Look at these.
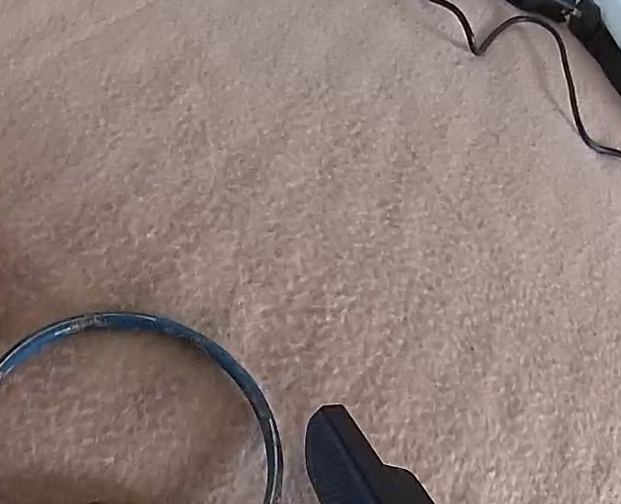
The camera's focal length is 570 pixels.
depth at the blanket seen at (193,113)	6.6in
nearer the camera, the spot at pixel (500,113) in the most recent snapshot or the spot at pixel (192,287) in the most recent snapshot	the spot at pixel (192,287) in the most recent snapshot
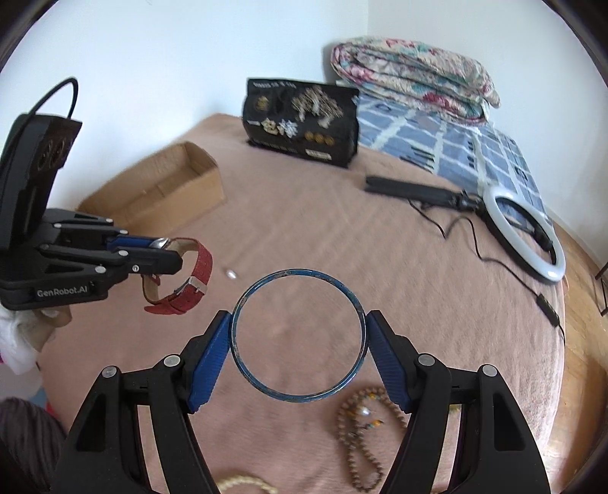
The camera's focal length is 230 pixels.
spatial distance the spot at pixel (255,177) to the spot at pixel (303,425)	14.4in
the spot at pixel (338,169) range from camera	15.6in
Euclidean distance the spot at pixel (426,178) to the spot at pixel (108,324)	22.2in
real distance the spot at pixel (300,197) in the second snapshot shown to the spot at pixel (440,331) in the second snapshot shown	10.4in
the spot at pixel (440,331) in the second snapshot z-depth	8.2in
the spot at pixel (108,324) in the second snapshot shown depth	8.5in
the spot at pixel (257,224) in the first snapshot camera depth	6.1in
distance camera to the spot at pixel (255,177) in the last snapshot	15.1in
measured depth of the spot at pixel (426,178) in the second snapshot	15.0in
